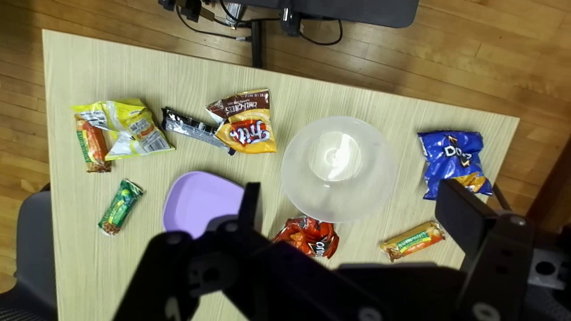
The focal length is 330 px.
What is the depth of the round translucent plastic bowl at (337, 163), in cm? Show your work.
Actual size ≈ 22.9 cm
Opposite edges: (281, 169), (395, 169)
Size in the image = 395 - 281 = 114 px
Depth = focal length × actual size / size in the image = 330 × 22.9 / 114 = 66.3 cm
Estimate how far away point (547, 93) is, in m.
1.333
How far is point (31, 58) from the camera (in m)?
1.455
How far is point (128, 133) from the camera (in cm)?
62.7
